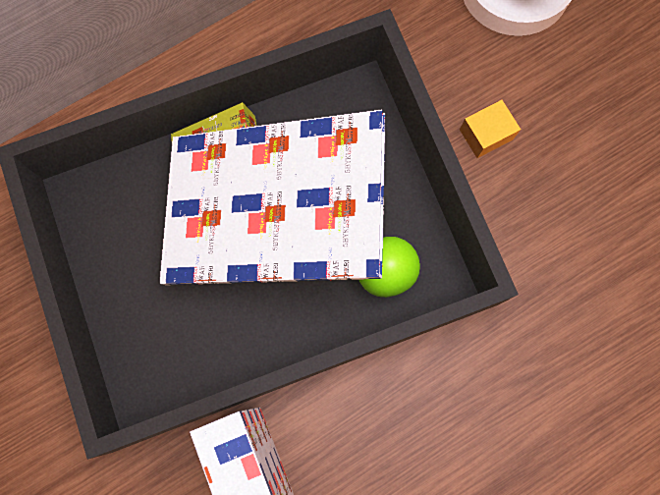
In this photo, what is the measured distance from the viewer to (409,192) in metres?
0.709

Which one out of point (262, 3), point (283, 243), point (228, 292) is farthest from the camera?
point (262, 3)

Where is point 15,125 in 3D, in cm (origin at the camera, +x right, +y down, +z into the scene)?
(-62.2, -24.2, 133.5)

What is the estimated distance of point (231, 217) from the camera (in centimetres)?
62.2

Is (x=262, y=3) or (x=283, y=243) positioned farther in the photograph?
(x=262, y=3)

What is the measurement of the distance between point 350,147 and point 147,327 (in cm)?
27.0

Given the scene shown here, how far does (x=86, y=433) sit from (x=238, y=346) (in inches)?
6.36

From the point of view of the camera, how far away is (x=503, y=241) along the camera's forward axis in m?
0.703

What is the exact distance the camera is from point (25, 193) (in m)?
0.629

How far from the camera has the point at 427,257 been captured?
0.695 m

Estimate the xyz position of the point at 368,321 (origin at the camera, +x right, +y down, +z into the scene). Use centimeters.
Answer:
(3.8, 7.3, 68.0)

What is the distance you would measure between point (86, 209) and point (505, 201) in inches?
16.90

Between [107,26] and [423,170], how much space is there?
0.790 meters

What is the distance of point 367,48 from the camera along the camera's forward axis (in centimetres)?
70.6

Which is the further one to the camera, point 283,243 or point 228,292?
point 228,292

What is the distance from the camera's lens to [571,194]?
715 millimetres

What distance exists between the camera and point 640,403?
672 millimetres

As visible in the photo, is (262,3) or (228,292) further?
(262,3)

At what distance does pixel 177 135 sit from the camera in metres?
0.687

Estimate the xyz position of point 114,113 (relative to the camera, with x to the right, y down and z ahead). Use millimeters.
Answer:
(-204, -127, 645)

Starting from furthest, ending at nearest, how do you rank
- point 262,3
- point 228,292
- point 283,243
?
point 262,3
point 228,292
point 283,243

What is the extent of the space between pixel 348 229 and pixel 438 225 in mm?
156

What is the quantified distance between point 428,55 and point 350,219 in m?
0.262
